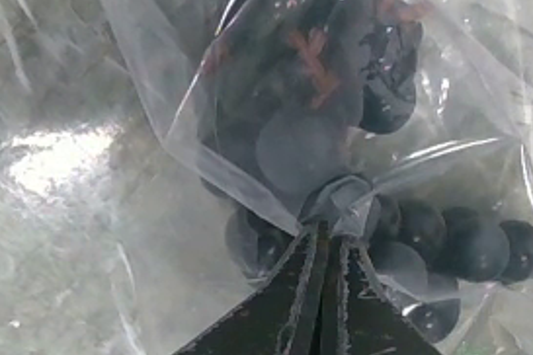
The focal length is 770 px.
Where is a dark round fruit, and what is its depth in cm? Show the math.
Location: (530, 250)
Opposite edges: (521, 282), (523, 223)
Apparent size = √((523 - 521)² + (282 - 223)²) = 59 px
True size ≈ 1.7 cm
Depth = focal length · true size / apparent size = 770 · 1.7 / 59 = 22.2 cm
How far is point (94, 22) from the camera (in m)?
0.184
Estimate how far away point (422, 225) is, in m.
0.196
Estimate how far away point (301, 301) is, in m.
0.105
